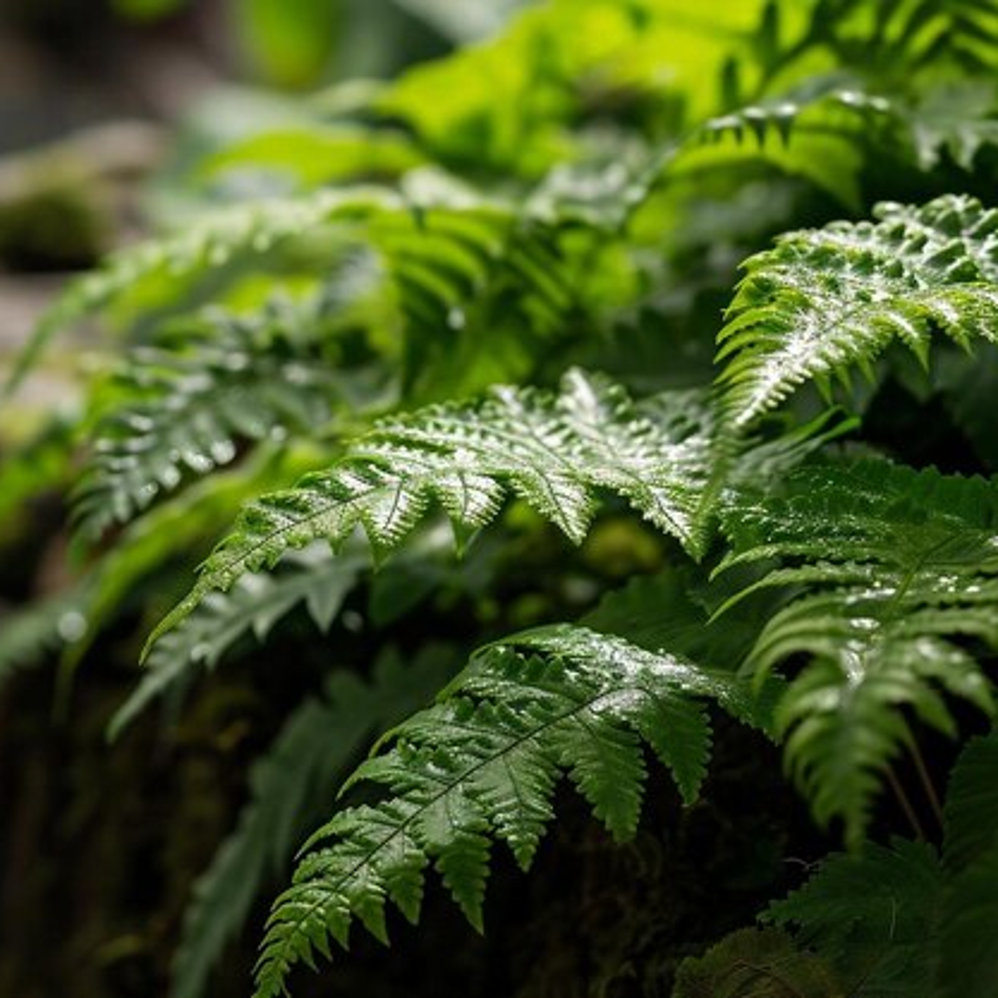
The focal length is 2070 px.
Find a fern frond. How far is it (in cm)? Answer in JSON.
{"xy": [496, 467], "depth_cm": 56.8}
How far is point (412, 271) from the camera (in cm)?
76.0
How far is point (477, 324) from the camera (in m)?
0.757
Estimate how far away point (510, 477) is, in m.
0.567
